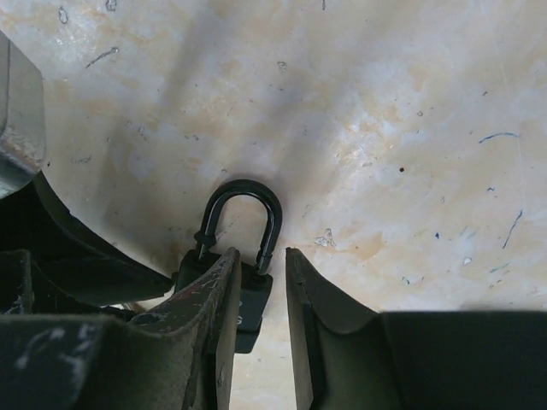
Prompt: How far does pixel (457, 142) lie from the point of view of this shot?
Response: about 161 mm

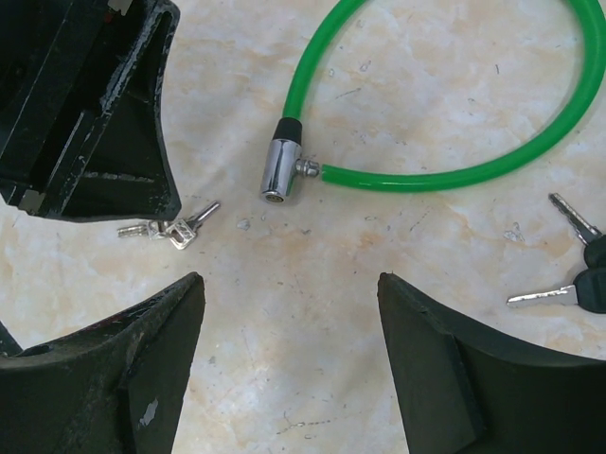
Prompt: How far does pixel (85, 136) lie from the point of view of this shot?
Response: about 142 mm

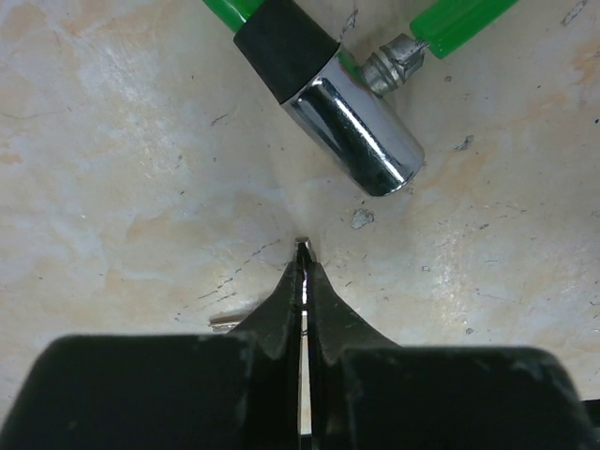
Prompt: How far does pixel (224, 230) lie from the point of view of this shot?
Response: about 139 mm

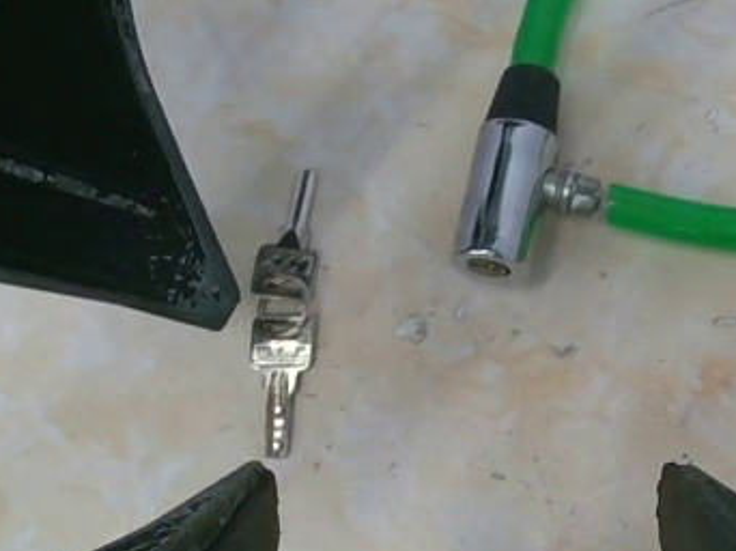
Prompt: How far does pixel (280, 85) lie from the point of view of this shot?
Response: about 277 mm

